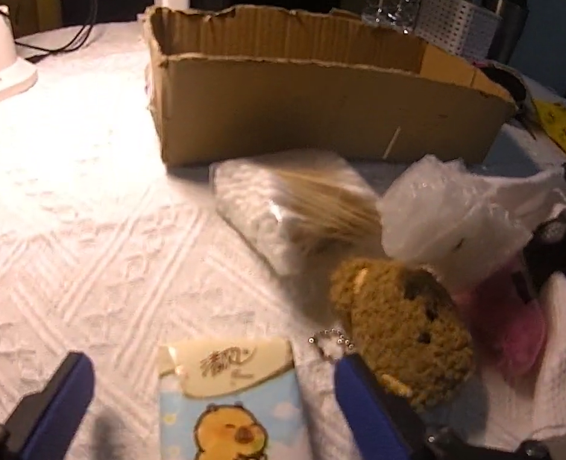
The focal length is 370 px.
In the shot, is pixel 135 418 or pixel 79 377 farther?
pixel 135 418

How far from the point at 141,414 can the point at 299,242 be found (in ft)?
0.299

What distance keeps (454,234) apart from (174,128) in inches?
5.56

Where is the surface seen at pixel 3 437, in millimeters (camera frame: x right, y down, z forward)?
(-59, 45, 53)

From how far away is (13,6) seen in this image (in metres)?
0.356

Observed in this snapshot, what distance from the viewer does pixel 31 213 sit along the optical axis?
159 mm

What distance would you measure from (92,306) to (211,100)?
11.1 centimetres

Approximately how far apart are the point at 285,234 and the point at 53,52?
336 mm

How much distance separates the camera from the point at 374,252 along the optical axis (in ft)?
0.576

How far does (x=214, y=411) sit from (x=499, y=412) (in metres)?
0.140

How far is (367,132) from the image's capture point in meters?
0.220

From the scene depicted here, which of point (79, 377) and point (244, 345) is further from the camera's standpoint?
point (244, 345)

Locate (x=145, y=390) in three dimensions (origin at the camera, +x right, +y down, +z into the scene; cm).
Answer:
(-4.8, 5.8, 11.8)

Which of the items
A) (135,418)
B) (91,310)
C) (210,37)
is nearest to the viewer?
(135,418)

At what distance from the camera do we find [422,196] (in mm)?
136

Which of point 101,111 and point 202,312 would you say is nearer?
point 202,312

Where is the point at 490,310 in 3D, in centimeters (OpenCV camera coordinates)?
(10.3, 3.5, 15.6)

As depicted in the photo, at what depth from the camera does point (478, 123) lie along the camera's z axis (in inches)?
9.35

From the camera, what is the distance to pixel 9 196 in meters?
0.164

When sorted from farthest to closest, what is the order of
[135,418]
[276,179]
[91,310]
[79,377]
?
[276,179], [91,310], [135,418], [79,377]

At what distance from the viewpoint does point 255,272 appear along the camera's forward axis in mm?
167

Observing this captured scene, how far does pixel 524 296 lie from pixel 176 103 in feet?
0.635

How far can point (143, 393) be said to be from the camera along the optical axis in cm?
11.7
